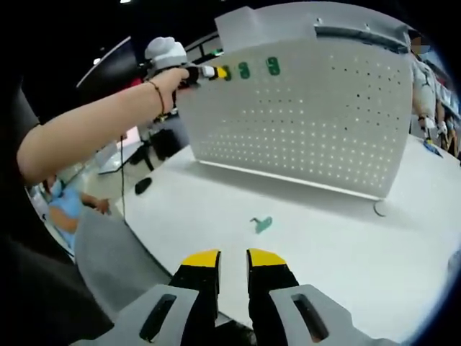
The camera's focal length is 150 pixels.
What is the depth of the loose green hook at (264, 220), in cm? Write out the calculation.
Real size ≈ 4.2 cm
Endpoints: (255, 226), (272, 217)
Size in pixels = √((272 - 255)² + (226 - 217)²) = 19 px
Depth = focal length · real size / size in pixels = 150 · 4.2 / 19 = 33.2 cm
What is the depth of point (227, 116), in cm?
42.0
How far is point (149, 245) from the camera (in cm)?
34.1
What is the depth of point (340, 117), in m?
0.246
